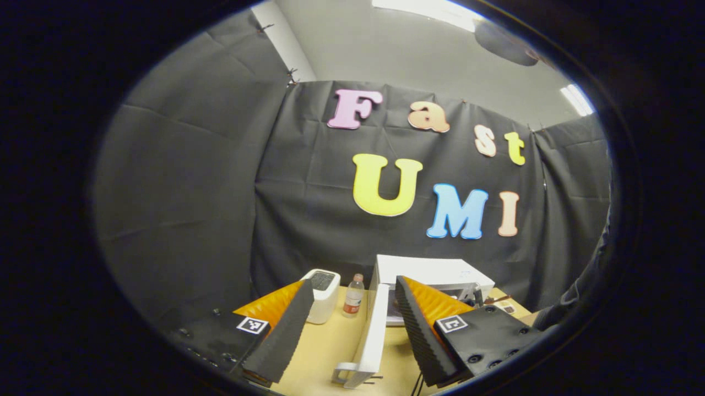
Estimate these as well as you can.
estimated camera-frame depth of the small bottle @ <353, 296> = 56.5 cm
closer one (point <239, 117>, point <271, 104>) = Point <239, 117>
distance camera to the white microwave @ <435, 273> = 54.1 cm
